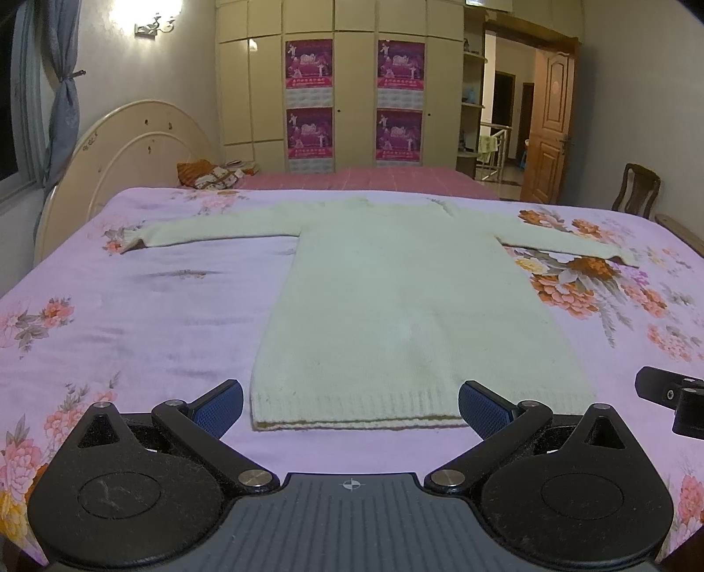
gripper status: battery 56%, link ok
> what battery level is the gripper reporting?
56%
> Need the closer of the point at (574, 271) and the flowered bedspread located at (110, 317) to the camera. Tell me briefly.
It looks like the flowered bedspread located at (110, 317) is nearer.
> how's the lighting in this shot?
Indoor light, bright glare at upper left
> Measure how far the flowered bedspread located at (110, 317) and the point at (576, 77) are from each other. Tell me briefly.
Approximately 3.44 m.
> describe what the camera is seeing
A black gripper faces a bed in a bedroom, with a knitted garment laid flat, sleeves spread, on a floral cover.
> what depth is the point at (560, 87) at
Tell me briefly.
Around 2.12 m.
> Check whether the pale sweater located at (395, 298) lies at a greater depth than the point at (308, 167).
No.
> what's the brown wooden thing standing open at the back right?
It's a panelled door.
